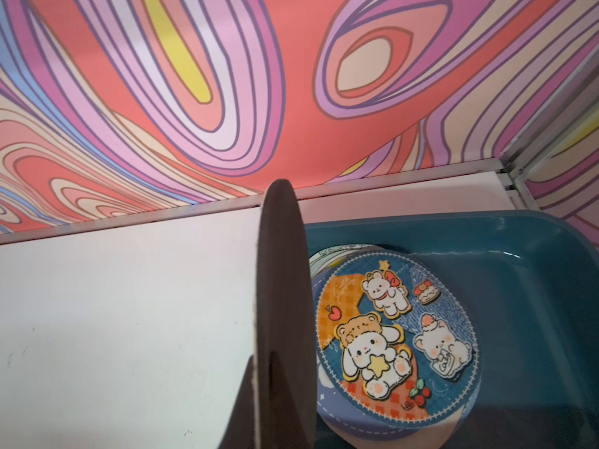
Compute the depth of the point at (130, 173) in camera coordinates. Round it. Spell it out.
thirty-nine centimetres
Of the point at (508, 277) and the point at (270, 199), which sits deeper in the scene?
the point at (508, 277)
How much further away from here is the point at (71, 272) than the point at (17, 406)? Round it. Spell it out.
nine centimetres
What distance is there between the point at (17, 406) and the point at (97, 289)? Round it. Spell it out.
seventeen centimetres
